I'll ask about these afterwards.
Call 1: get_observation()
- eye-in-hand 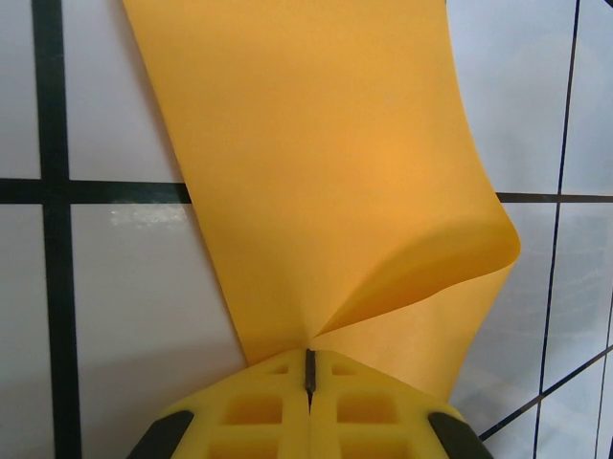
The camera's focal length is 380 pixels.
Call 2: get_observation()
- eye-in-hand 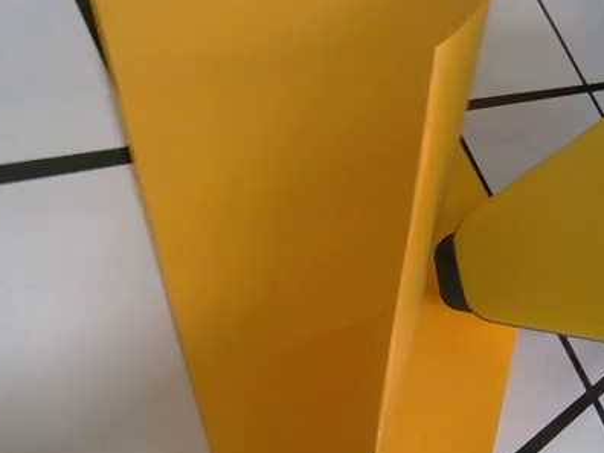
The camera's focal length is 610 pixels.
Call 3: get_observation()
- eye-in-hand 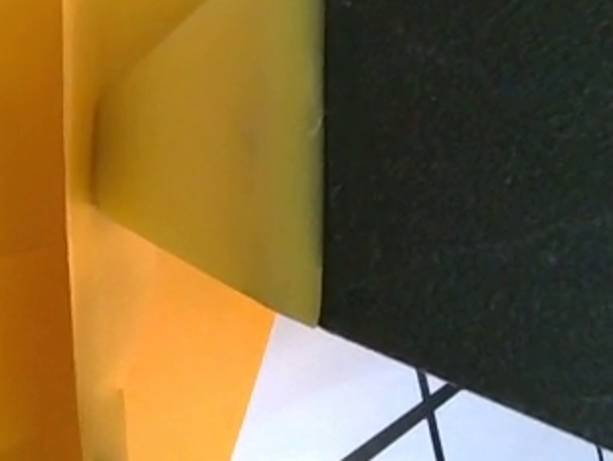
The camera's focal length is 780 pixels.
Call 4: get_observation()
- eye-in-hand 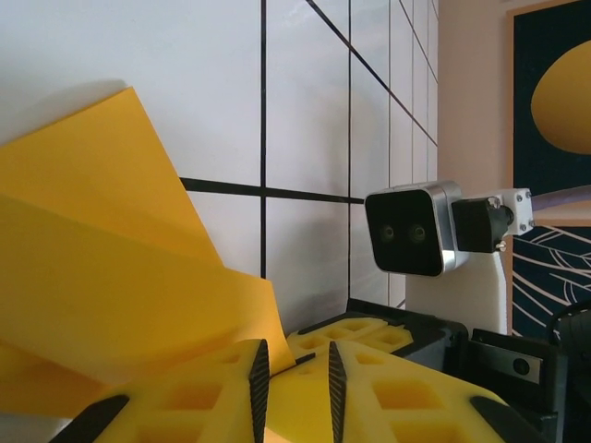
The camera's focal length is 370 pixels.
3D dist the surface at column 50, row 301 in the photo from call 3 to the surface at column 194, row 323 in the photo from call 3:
2.9 centimeters
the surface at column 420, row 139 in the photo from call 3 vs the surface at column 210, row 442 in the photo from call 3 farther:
the surface at column 210, row 442 in the photo from call 3
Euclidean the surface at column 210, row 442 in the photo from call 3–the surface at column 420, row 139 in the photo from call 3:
8.4 centimeters
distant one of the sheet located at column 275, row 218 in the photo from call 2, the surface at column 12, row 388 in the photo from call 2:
the sheet located at column 275, row 218 in the photo from call 2
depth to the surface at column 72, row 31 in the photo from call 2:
13.6 centimeters
